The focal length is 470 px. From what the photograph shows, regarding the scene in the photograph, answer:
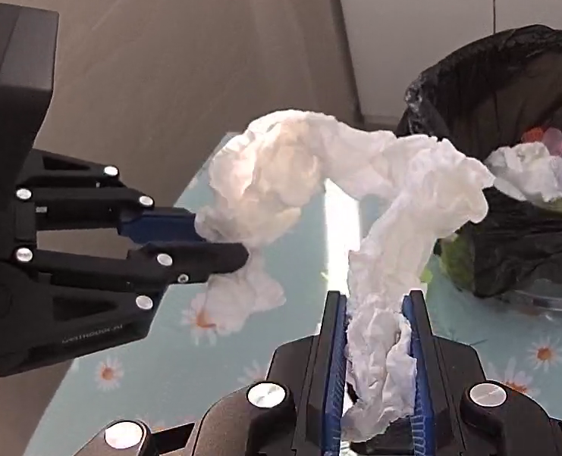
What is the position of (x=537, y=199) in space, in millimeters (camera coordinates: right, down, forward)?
(183, -19, 299)

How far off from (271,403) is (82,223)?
16.7 cm

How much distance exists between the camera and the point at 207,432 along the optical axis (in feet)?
0.25

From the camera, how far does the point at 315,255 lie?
500 mm

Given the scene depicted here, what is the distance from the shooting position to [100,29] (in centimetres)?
67.4

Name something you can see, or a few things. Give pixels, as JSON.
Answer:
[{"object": "black-lined trash bin", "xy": [557, 142]}]

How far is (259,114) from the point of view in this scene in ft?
3.73

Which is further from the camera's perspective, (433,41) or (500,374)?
(433,41)

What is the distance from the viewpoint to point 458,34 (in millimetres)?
1293

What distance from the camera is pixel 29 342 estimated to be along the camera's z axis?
0.463 feet

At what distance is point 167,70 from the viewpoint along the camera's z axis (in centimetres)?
83.4

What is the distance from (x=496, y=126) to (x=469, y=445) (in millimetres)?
430

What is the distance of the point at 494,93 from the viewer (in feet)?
1.33

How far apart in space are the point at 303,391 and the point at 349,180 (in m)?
0.12

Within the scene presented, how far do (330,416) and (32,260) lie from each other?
13.6 cm

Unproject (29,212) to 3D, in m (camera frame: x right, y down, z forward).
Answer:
(-0.110, -0.005, 0.182)

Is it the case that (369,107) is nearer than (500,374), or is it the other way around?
(500,374)

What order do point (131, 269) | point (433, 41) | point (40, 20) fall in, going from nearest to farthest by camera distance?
point (40, 20) → point (131, 269) → point (433, 41)
